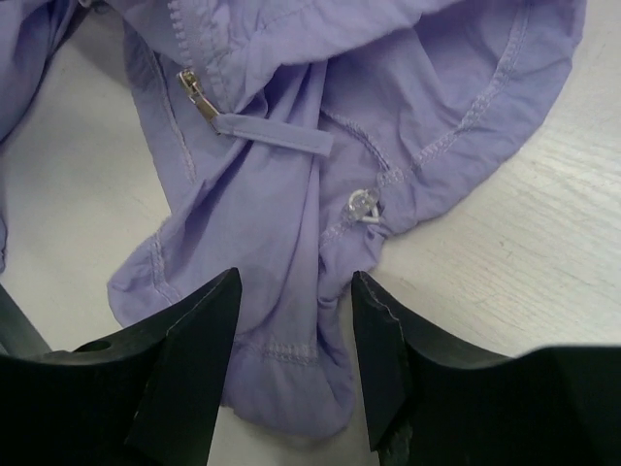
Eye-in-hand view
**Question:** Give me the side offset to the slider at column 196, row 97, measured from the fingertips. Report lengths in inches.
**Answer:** Left by 1.8 inches

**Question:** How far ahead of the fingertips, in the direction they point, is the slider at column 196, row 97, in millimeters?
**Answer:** 74 millimeters

